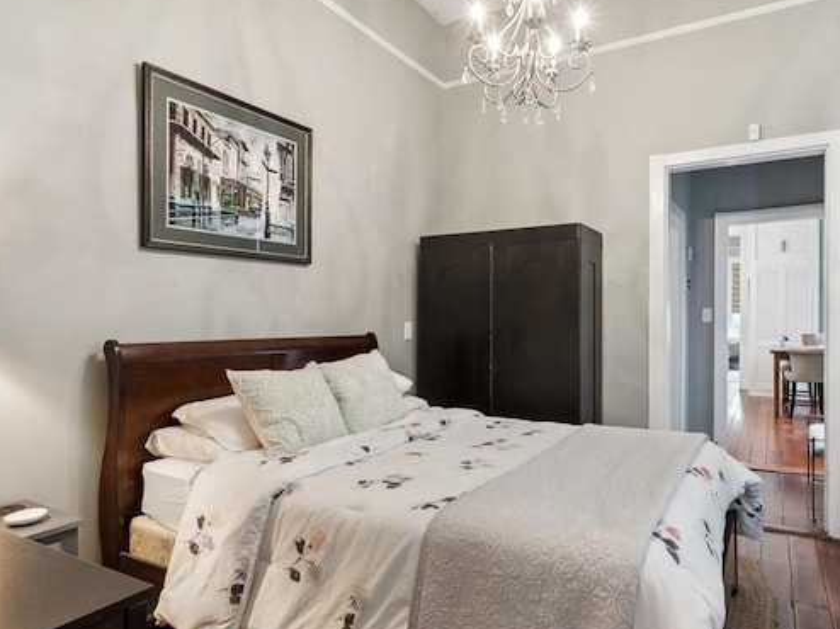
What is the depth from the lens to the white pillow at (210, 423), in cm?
213.5
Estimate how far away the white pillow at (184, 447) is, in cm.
208.8
